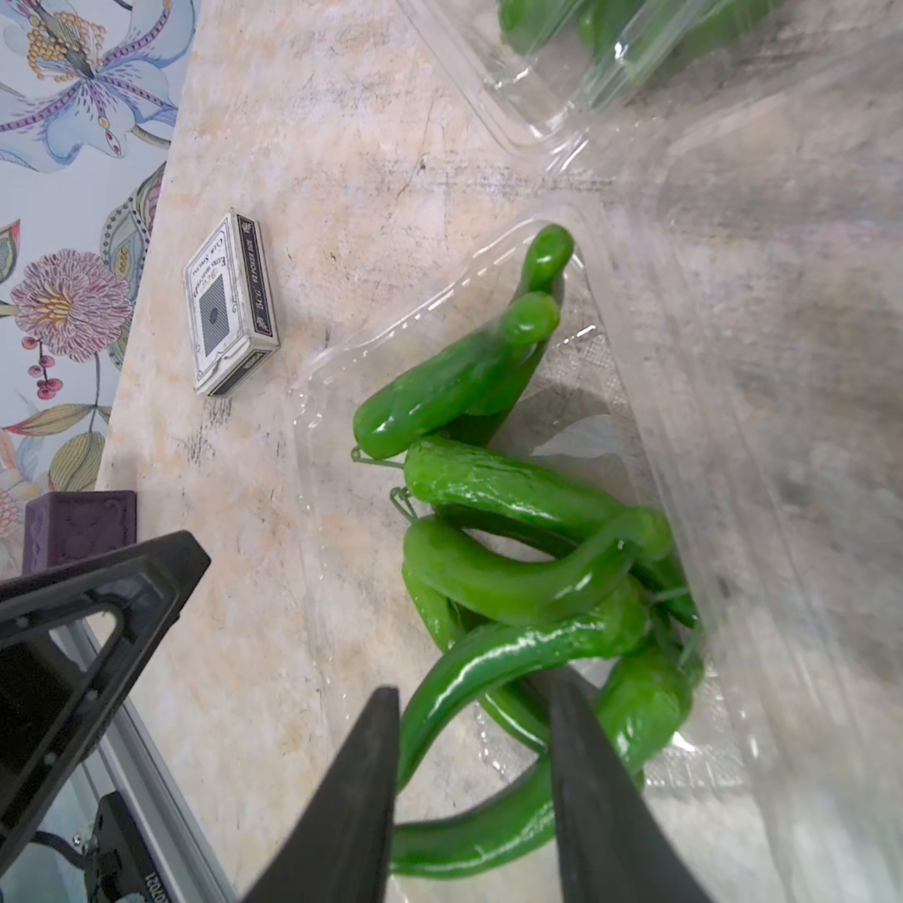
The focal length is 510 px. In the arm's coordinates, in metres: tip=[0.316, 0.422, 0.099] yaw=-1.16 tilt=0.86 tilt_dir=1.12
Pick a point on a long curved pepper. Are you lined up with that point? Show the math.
Long curved pepper: pixel (494, 653)
Where the gripper would land if it went straight down: (566, 675)
Gap right in the image ≈ -0.018 m
Gap up in the image ≈ 0.003 m
Image right, in the arm's axes = (cos(yaw), sin(yaw)) = (cos(-1.16), sin(-1.16)) = (0.399, -0.917)
Image up, in the arm's axes = (-sin(yaw), cos(yaw)) = (0.917, 0.399)
Move = gap right * image right + gap up * image up = -0.018 * (0.399, -0.917) + 0.003 * (0.917, 0.399) = (-0.004, 0.018) m
Goal = tip + move = (0.316, 0.422) + (-0.004, 0.018) = (0.312, 0.440) m
Length of the move = sqrt((-0.004)^2 + 0.018^2) = 0.018 m
Lined up (within 0.02 m)? 0.018 < 0.02, so yes
